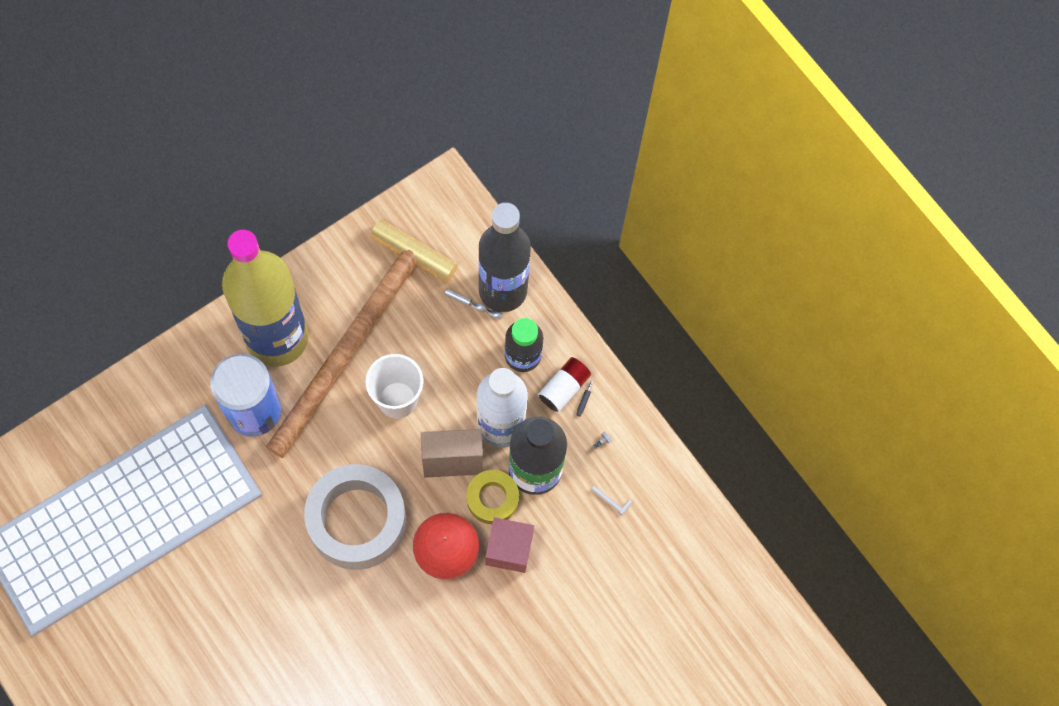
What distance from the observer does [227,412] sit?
1.851m

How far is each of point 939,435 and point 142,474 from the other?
41.66 inches

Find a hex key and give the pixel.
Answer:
(611, 502)

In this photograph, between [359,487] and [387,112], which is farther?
[387,112]

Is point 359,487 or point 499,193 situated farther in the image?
point 499,193

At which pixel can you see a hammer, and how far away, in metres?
(361, 326), 1.958 metres

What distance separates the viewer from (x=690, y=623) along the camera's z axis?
1.884 metres

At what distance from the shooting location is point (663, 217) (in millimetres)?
2668

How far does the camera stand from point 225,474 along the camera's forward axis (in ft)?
6.252

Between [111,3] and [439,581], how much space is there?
166.3 centimetres

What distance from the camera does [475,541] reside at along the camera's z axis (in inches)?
72.99

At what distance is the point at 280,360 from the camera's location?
6.380 ft

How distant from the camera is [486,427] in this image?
1.881m

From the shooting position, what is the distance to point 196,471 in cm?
190.6

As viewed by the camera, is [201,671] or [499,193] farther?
[499,193]

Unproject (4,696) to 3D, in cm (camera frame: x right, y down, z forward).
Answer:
(-86.2, 56.4, 268.6)

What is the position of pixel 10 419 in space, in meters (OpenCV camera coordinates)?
(-0.899, 0.115, 2.832)

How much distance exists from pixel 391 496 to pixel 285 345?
217 mm

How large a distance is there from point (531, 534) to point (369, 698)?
10.21 inches
